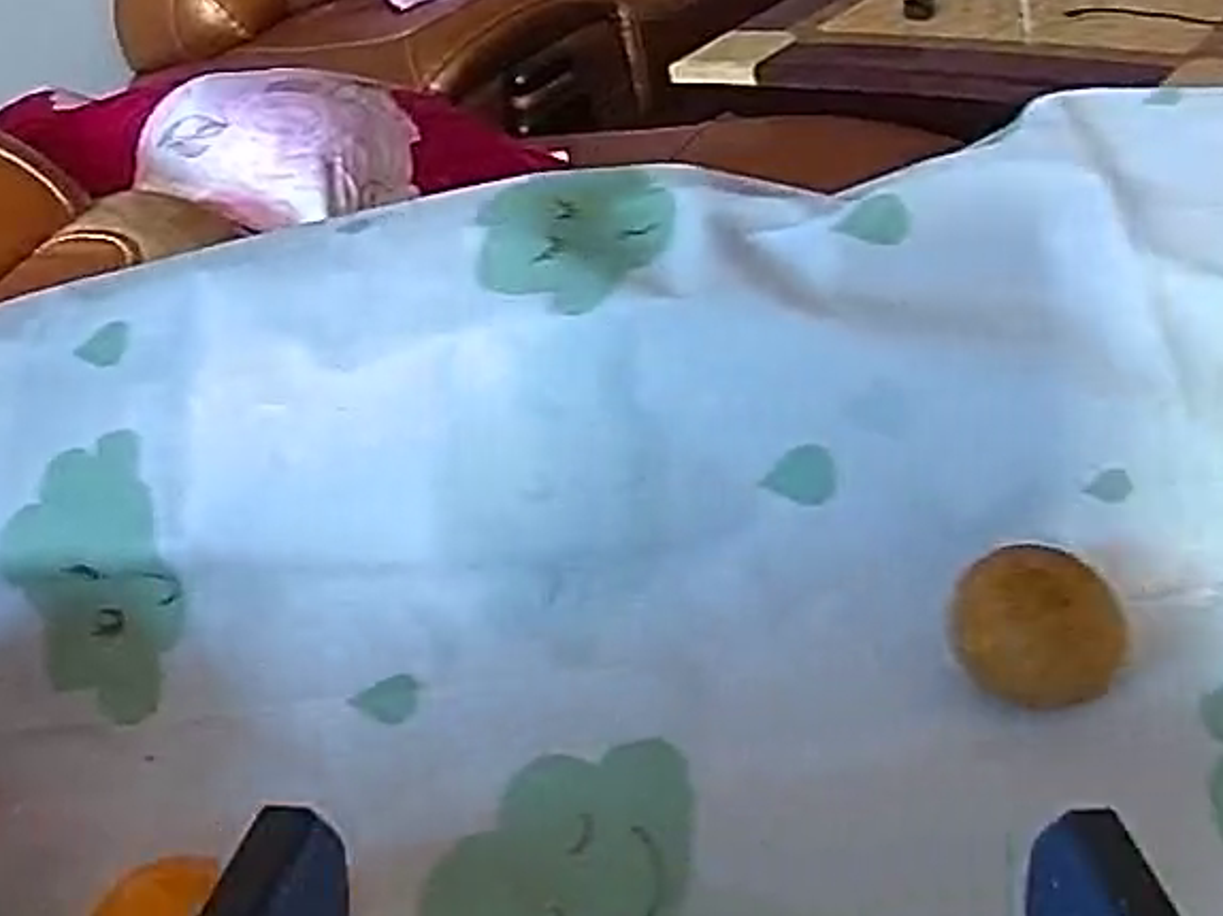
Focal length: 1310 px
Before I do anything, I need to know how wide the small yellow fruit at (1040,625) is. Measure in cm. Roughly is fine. Around 3 cm, I'd say.
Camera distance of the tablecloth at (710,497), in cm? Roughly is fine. Depth: 24 cm.
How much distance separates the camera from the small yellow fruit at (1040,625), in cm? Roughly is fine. Around 20 cm.
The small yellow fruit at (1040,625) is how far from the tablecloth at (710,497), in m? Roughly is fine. Around 0.07 m.
